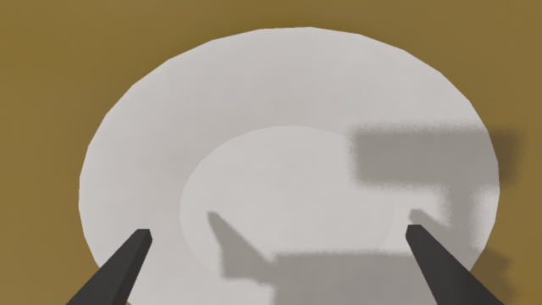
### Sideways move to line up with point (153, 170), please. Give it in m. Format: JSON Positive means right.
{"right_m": -0.059}

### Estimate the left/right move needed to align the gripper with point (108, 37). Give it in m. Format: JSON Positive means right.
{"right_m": -0.071}

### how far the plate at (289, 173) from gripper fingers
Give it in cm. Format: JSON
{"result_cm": 4.0}

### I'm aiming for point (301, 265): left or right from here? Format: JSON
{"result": "right"}

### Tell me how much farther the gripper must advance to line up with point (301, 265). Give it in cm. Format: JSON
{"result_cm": 3.6}

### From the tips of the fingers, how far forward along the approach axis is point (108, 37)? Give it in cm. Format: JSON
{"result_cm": 4.5}

